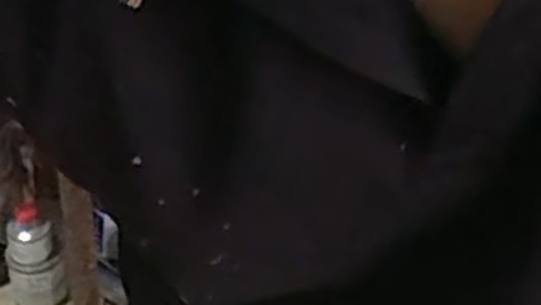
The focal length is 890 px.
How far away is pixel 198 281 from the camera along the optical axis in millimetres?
326

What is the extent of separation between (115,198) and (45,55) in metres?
0.056

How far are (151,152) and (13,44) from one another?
5.2 cm

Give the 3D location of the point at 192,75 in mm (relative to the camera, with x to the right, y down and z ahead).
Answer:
(-22, -21, 250)

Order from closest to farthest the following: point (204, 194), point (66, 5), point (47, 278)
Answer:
point (66, 5)
point (204, 194)
point (47, 278)

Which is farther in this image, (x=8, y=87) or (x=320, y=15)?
(x=8, y=87)

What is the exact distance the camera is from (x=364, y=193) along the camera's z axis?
0.865 ft

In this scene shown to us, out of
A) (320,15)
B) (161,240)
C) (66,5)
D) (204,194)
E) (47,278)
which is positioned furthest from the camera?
(47,278)

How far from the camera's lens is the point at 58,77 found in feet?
0.885

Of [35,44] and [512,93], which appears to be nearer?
[512,93]

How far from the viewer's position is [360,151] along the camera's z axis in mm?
254

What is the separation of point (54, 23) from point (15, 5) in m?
0.012

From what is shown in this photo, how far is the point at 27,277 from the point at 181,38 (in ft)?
4.750

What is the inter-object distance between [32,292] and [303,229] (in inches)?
56.25

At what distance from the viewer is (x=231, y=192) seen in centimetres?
27.3

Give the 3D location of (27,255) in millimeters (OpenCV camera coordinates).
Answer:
(-429, 183, 1581)

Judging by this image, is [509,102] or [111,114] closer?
[509,102]

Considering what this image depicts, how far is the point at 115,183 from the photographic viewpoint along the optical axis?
29.1cm

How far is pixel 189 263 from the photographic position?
314 mm

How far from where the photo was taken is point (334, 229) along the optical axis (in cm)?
27.7

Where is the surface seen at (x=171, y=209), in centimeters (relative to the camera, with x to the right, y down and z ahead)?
(-3.2, 1.9, 28.8)

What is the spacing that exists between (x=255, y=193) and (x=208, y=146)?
2.1 cm

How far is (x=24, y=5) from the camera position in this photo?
25.6 cm
